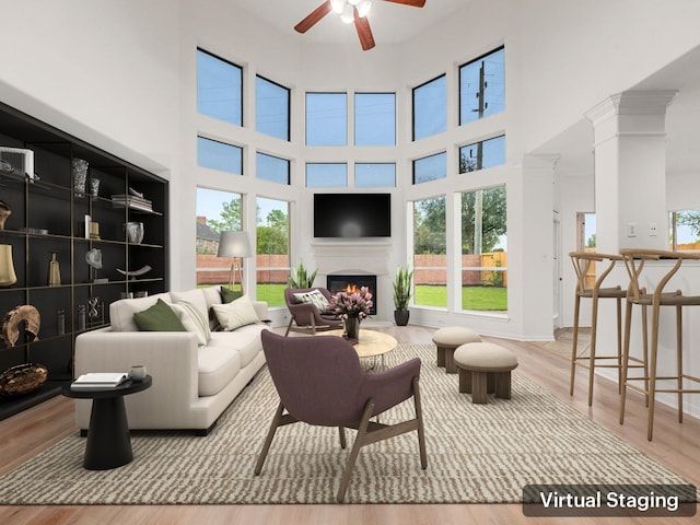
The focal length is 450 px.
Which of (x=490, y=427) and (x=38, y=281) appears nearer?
(x=490, y=427)

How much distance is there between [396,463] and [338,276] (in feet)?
19.9

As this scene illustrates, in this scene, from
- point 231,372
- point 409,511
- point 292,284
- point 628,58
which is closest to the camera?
point 409,511

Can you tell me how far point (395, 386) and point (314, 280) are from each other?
20.2 feet

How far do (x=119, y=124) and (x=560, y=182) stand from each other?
22.9 feet

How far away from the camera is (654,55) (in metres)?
3.67

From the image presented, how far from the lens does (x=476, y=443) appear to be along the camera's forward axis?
9.14 feet

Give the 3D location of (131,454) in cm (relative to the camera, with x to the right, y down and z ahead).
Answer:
(-123, 108, 254)

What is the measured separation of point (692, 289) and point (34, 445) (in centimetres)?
460

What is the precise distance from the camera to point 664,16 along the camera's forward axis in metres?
3.56

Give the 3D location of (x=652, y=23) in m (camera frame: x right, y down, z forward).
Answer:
(2.47, -1.95, 3.70)

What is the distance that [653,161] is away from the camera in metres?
4.15

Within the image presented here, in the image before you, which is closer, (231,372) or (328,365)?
(328,365)

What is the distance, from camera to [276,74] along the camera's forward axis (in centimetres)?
800

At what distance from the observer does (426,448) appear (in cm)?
258

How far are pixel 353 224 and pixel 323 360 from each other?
630cm

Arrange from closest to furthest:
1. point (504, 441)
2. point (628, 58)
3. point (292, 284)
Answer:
1. point (504, 441)
2. point (628, 58)
3. point (292, 284)

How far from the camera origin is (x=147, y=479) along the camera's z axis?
2.31 m

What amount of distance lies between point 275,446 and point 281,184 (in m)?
6.03

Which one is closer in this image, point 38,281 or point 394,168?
point 38,281

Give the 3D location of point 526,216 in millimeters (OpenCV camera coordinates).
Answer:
(2521, -663, 6457)

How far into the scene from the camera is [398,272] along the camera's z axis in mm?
7969

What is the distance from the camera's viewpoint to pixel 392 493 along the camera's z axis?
2160 mm
